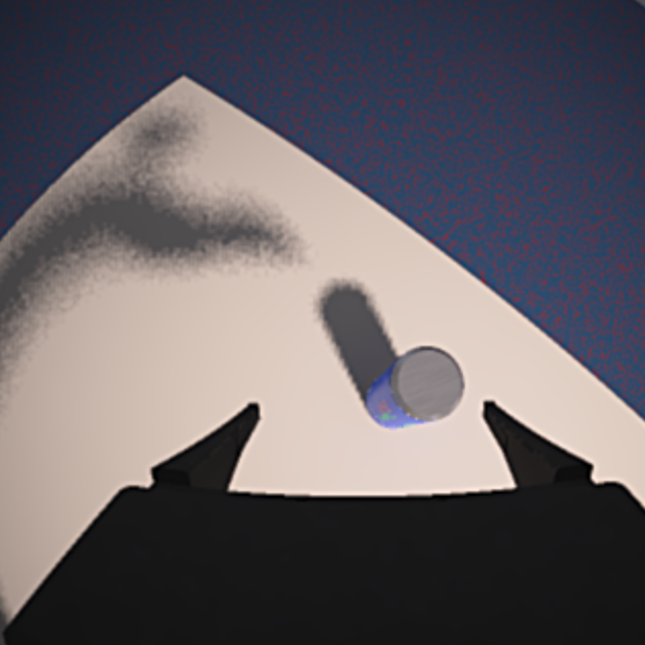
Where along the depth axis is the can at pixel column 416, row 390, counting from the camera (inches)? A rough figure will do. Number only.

11

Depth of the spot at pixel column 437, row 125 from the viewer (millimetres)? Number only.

1539

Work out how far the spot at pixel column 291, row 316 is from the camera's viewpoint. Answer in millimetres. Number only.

425

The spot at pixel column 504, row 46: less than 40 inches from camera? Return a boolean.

false

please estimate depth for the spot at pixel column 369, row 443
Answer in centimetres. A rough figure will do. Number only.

39

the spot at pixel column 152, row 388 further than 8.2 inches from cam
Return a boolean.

true

